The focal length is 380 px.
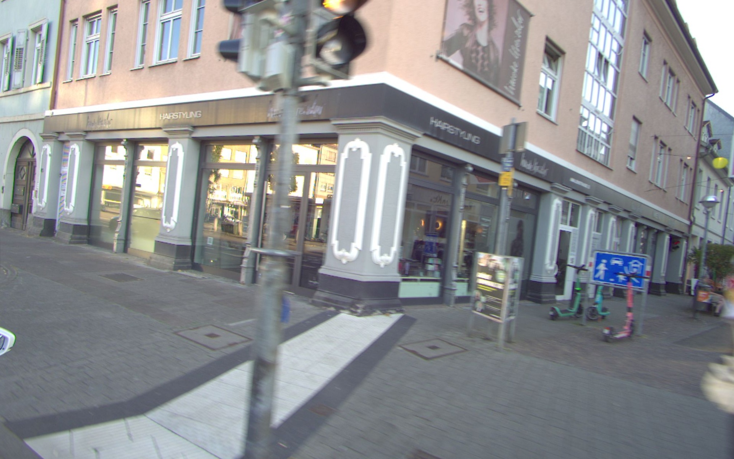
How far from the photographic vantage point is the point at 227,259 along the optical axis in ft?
32.5

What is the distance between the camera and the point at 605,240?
13.4 metres

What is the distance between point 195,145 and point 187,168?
22.6 inches

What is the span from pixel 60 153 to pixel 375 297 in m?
12.1

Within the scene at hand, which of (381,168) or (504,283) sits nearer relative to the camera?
(504,283)

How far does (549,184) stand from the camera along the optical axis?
10.4 m

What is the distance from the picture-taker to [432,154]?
763 centimetres

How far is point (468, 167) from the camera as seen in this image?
316 inches

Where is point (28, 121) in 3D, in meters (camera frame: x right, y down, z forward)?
(-11.77, -3.93, 13.07)

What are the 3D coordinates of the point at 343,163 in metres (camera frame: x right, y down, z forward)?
(-0.45, -1.28, 6.58)

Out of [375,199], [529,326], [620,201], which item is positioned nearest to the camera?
[375,199]

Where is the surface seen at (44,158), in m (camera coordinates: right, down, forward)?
(-10.41, -2.50, 12.10)

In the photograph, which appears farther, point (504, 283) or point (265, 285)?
point (265, 285)

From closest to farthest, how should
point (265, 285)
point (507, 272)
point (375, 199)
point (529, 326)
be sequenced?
point (507, 272), point (375, 199), point (529, 326), point (265, 285)

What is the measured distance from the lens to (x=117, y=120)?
10160 millimetres

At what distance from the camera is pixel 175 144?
8886mm

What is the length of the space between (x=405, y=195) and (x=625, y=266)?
484 cm

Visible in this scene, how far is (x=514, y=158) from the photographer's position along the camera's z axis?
5.59 metres

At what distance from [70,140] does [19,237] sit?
3.66 meters

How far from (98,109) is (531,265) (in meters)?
13.0

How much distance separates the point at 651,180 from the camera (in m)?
16.1

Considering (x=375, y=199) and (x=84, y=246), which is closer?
(x=375, y=199)

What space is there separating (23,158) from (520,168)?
17.6 m
